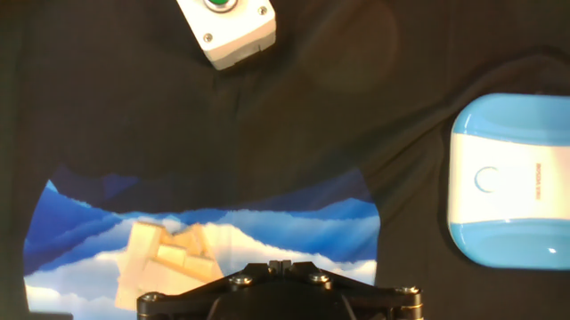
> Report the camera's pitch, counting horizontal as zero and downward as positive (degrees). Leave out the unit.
89
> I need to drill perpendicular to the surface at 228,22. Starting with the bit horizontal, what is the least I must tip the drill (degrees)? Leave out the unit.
82
